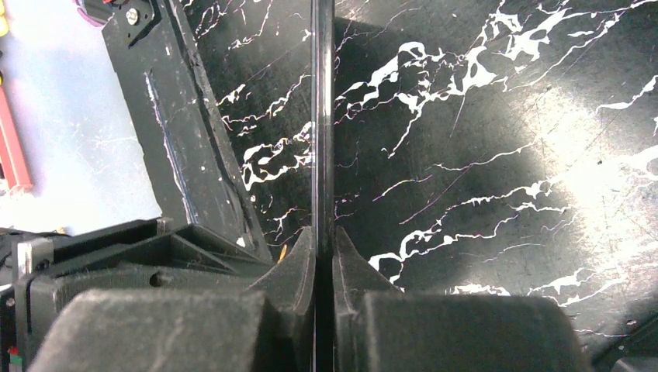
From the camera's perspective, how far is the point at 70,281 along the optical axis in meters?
0.13

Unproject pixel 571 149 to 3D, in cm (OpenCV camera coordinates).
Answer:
(15.7, -2.6, 21.7)

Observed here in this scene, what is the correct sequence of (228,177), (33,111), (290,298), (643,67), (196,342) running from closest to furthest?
(196,342), (290,298), (643,67), (228,177), (33,111)

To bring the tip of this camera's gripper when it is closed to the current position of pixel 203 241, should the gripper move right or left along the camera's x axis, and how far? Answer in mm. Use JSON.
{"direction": "left", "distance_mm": 72}

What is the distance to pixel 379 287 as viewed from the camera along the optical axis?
3.22 inches

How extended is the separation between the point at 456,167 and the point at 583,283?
11.2cm

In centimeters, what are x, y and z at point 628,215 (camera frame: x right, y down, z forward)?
(18.5, 1.6, 20.6)

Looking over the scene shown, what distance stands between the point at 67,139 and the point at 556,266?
2.189 ft

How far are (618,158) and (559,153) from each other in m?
0.03

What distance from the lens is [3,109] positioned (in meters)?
0.62

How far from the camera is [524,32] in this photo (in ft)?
0.73

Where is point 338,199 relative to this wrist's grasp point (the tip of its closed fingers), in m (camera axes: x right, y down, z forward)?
(0.016, -0.009, 0.155)

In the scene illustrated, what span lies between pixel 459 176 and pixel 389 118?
0.237ft

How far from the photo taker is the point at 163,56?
403 millimetres

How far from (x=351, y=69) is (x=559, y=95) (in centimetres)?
15.3

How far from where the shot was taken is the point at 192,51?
1.235ft

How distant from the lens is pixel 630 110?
20.1cm

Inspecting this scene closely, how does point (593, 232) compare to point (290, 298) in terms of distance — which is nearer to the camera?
point (290, 298)

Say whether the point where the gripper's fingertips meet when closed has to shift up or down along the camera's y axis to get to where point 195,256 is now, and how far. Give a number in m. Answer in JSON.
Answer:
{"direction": "down", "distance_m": 0.021}

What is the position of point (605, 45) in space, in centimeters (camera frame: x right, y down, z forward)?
(16.9, -8.8, 20.3)

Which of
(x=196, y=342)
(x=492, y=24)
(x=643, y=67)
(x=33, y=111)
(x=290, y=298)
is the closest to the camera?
(x=196, y=342)

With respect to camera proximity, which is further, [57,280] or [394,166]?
[394,166]

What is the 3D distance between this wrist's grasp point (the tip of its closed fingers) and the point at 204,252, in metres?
0.08

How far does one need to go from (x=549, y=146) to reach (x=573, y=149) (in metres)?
0.01

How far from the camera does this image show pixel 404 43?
0.859 feet

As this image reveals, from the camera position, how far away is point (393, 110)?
10.67 inches

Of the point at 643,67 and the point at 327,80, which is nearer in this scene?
the point at 327,80
